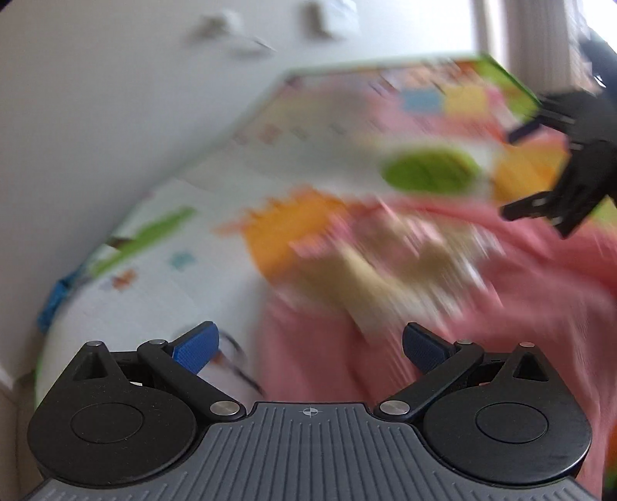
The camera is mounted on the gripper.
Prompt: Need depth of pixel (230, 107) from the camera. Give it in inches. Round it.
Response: 31 inches.

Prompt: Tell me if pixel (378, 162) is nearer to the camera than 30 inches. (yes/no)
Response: Yes.

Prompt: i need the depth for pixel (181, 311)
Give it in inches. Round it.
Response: 12 inches.

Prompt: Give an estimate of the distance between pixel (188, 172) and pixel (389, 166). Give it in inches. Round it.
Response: 23 inches.

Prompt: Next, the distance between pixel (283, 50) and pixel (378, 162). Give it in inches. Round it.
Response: 25 inches.

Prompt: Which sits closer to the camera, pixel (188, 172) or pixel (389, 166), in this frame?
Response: Pixel (389, 166).

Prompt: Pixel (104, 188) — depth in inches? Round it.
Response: 27 inches.

